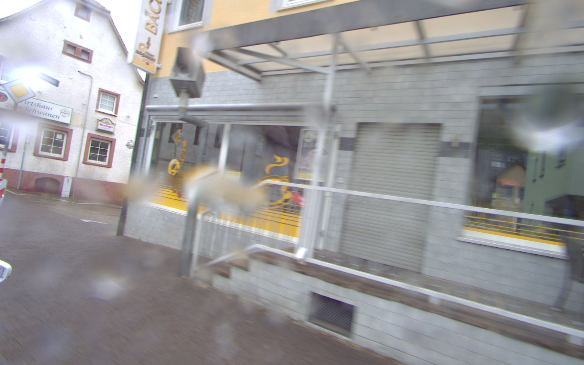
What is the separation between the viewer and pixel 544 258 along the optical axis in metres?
3.51

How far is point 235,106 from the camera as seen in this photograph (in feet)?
18.9

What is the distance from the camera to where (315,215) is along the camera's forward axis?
3.47 metres

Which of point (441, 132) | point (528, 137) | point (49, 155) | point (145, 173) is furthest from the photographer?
point (49, 155)

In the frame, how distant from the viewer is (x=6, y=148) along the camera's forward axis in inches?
556

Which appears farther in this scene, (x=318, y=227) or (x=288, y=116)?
(x=288, y=116)

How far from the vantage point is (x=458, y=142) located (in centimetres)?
397

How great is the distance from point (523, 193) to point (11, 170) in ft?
66.4

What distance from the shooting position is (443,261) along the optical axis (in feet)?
13.1

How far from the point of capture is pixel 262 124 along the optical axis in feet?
18.9

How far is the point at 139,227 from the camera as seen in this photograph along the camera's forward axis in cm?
717

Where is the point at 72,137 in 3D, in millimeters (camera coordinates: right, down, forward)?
(-11560, -2689, 15715)

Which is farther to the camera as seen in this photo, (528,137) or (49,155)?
(49,155)

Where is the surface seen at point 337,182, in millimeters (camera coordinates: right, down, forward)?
(717, -136, 4878)

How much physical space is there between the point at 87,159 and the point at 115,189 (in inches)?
80.8

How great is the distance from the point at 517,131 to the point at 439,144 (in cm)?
273

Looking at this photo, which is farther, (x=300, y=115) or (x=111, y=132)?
(x=111, y=132)

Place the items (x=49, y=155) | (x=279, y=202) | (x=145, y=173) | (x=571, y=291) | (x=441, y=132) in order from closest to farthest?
(x=571, y=291), (x=441, y=132), (x=145, y=173), (x=279, y=202), (x=49, y=155)

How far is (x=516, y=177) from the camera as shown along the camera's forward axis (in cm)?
780

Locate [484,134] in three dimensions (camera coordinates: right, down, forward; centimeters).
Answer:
(384, -109, 602)

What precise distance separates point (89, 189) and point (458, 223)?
1823 centimetres

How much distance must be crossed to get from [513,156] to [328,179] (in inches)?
201

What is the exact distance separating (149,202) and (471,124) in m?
6.75
